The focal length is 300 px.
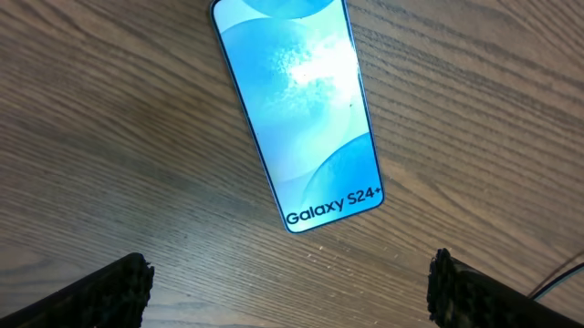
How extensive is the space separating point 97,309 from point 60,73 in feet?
0.511

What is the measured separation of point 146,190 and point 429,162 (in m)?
0.201

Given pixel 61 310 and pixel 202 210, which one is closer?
pixel 61 310

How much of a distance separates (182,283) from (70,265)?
77mm

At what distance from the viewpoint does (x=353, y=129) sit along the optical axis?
194 mm

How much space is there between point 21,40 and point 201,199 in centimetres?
13.3

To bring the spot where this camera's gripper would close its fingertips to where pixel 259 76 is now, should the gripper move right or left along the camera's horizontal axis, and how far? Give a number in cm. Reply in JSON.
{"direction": "left", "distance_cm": 1.9}

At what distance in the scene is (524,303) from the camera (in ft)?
0.203

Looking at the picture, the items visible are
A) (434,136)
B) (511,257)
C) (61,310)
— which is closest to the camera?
(61,310)

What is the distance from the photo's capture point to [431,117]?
20.9cm

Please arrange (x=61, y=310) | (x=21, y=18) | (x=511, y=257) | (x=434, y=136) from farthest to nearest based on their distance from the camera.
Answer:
(x=511, y=257) → (x=434, y=136) → (x=21, y=18) → (x=61, y=310)

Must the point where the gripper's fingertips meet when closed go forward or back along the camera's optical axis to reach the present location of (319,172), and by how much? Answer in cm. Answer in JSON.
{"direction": "forward", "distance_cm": 10.5}

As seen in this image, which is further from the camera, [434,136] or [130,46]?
[434,136]

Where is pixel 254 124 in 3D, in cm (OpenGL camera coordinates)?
(-2.4, 2.5, -18.5)

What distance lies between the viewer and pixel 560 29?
203 millimetres

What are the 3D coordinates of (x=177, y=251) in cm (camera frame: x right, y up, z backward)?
(-8.3, -6.3, -21.4)

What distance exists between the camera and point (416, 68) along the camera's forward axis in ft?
0.646

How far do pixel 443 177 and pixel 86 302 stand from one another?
0.228 metres

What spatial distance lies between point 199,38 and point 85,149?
0.099 meters

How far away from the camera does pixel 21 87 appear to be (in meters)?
0.167

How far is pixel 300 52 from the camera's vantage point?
0.175 metres

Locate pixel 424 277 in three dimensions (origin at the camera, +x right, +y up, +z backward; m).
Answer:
(0.114, -0.098, -0.255)

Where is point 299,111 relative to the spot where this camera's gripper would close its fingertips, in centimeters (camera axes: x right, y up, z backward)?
(0.5, 6.7, -9.0)

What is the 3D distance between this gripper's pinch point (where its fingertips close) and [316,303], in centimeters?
17.4

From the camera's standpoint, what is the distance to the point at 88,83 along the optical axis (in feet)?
0.563

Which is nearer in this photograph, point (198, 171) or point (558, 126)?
point (198, 171)

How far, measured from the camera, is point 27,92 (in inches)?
6.64
